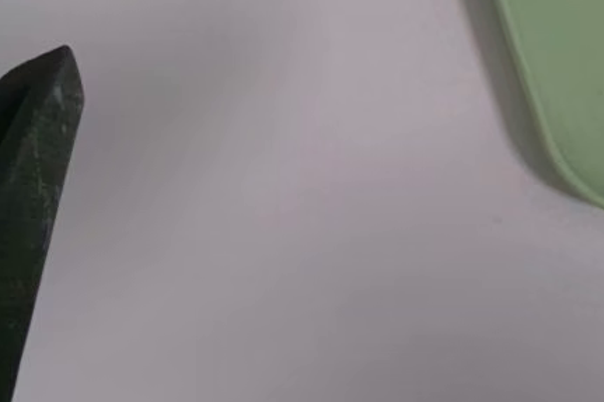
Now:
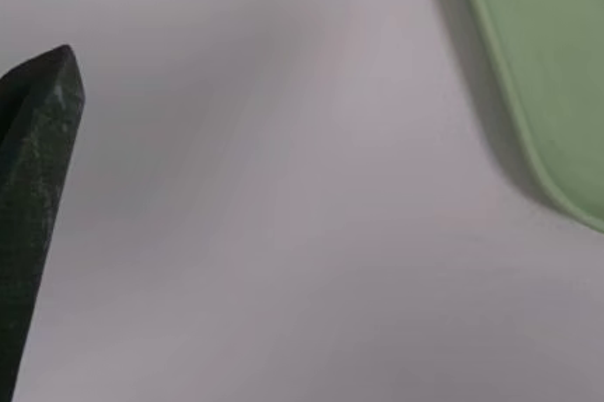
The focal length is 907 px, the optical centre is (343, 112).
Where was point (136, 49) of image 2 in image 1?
[183, 39]
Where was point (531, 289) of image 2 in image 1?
[549, 267]
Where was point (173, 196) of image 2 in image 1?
[214, 176]
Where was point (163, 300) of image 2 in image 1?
[203, 274]
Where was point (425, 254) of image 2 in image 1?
[449, 233]
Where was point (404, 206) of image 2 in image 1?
[430, 188]
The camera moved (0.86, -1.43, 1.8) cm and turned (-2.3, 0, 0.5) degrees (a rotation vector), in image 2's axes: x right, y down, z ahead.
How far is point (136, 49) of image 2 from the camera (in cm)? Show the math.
Same point in image 1: (183, 39)
Lens distortion: small
Corrected for the turn = (183, 39) rotated by (2.3, 0, -0.5) degrees = (182, 4)
Shift in x = 182 − 136 = 46 px
Pixels from centre = 182 − 343 = -161 px
Depth = (focal length × move right − pixels from centre × move ahead) / shift = (907 × 0.86 − (-161) × 1.8) / 46 = (780.02 − (-289.8)) / 46 = 1069.82 / 46 = 23.3 cm
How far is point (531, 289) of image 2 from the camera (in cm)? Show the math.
Same point in image 1: (549, 267)
Lens distortion: small
Corrected for the turn = (549, 267) rotated by (2.3, 0, -0.5) degrees = (549, 228)
Shift in y = 228 − 289 = -61 px
Pixels from centre = 228 − 112 = 116 px
Depth = (focal length × move down − pixels from centre × move ahead) / shift = (907 × (-1.43) − 116 × 1.8) / (-61) = (-1297.01 − 208.8) / (-61) = -1505.81 / (-61) = 24.7 cm
